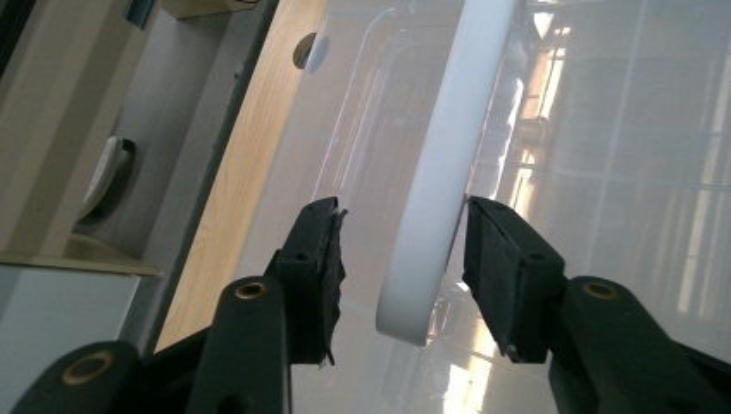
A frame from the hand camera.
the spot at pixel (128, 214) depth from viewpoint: 158 cm
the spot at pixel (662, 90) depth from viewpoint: 26 cm
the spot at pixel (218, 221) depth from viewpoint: 44 cm
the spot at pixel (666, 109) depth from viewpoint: 26 cm
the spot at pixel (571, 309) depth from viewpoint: 7 cm
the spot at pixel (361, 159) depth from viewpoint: 37 cm
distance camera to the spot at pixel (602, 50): 29 cm
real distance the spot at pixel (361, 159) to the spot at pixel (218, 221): 20 cm
